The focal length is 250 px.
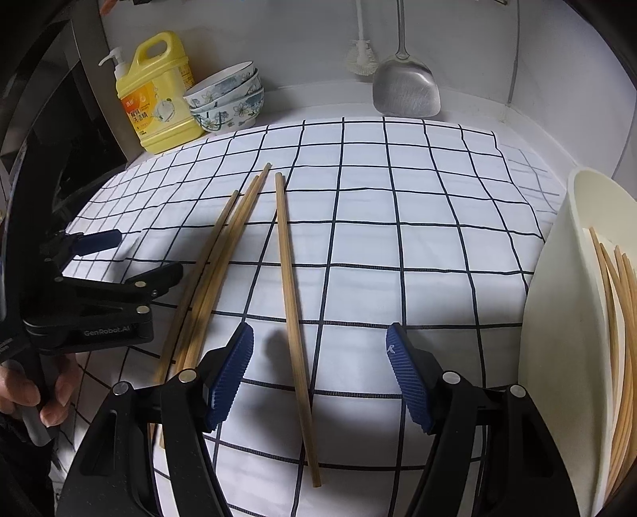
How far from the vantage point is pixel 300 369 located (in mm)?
119

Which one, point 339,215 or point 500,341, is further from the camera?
point 339,215

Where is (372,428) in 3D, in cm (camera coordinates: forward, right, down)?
(9.9, 2.6, 7.6)

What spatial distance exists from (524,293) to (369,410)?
0.127 meters

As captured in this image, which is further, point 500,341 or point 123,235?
point 123,235

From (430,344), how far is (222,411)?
107mm

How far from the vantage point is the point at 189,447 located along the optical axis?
43 millimetres

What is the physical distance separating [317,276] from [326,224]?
0.150 feet

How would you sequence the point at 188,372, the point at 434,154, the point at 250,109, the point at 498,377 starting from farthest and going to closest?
1. the point at 250,109
2. the point at 434,154
3. the point at 498,377
4. the point at 188,372

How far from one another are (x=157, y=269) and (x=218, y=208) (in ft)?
0.291

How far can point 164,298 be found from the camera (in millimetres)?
158

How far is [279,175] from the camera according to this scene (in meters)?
0.213

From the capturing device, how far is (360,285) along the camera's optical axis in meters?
0.145

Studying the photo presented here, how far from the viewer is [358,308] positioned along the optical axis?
5.41 inches

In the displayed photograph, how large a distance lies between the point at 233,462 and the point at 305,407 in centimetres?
5.2

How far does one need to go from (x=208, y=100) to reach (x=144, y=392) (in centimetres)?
33.4

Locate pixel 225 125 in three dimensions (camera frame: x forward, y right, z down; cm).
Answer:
(28.2, -13.3, -20.7)

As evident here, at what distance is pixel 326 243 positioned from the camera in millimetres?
166

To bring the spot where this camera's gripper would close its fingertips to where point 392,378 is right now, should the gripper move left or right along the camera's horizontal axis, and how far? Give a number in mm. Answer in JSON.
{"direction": "right", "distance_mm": 36}

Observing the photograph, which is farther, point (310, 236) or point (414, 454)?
point (310, 236)

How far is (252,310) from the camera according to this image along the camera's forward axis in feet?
0.473

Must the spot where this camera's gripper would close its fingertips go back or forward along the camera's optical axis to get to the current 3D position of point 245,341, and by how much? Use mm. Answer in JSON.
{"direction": "back", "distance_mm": 24}

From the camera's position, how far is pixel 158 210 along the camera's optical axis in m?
0.224

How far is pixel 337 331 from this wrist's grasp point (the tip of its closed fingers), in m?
0.010

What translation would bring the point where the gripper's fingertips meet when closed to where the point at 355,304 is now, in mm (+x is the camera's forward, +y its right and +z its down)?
(10, 19, -18)

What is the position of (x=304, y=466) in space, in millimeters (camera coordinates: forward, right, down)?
(91, -7, 95)

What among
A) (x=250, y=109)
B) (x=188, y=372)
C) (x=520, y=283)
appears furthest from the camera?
(x=250, y=109)
